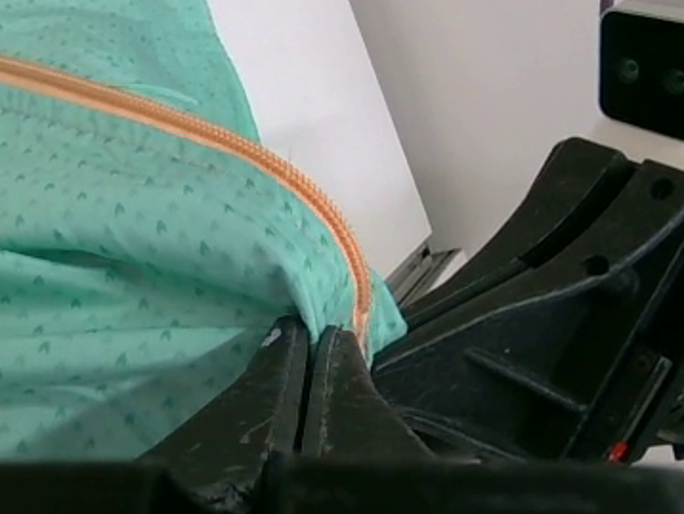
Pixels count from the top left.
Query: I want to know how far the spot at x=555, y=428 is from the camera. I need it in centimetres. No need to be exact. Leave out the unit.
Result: 22
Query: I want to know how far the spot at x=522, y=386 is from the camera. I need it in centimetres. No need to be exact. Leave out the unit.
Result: 21
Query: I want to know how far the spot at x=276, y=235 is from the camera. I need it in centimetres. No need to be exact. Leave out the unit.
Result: 15
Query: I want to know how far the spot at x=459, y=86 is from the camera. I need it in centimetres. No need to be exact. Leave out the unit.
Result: 73
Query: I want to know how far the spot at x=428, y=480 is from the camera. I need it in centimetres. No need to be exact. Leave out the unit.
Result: 3
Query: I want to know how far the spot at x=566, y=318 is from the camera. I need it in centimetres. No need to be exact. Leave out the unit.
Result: 21
